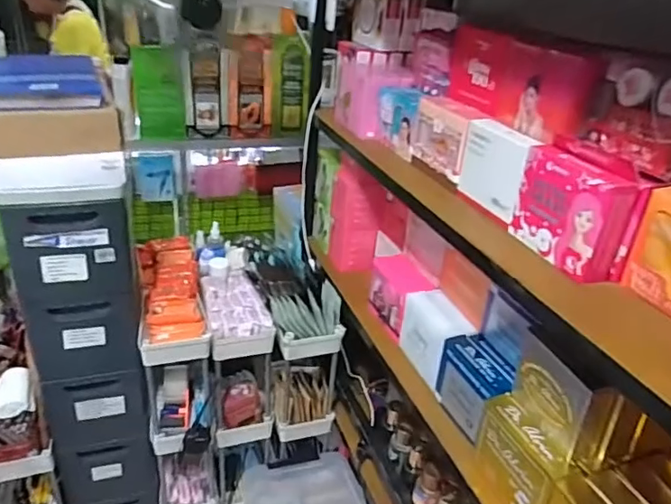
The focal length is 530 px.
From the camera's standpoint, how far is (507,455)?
2.292 ft

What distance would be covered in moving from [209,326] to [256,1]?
4.430 feet

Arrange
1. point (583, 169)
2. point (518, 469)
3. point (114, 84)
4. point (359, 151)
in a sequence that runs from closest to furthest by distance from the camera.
point (583, 169) → point (518, 469) → point (359, 151) → point (114, 84)

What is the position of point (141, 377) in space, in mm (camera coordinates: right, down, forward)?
(-408, 262, 1111)

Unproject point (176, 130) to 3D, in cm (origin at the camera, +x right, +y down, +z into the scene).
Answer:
(-57.7, -43.9, 191.8)

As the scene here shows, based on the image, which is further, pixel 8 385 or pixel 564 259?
pixel 8 385

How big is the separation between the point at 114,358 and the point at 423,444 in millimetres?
632

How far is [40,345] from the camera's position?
1017mm

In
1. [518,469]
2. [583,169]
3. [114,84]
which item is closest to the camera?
[583,169]

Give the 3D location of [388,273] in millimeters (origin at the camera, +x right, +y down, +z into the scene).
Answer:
(103, 42, 1045)

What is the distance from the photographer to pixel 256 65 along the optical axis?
74.08 inches

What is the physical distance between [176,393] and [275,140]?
3.693ft

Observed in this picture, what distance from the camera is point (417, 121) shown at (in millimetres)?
916

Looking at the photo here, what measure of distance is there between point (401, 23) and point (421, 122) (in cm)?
33.9

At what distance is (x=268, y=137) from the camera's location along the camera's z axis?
2018 mm

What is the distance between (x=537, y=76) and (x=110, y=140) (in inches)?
26.84

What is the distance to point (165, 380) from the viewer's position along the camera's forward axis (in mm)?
1210

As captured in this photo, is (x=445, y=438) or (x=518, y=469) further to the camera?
(x=445, y=438)

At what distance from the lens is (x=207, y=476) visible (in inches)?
53.08

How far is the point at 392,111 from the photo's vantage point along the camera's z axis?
99.0 cm

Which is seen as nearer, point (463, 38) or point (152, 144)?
point (463, 38)

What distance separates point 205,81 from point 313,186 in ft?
2.54

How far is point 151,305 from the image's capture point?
3.630 ft
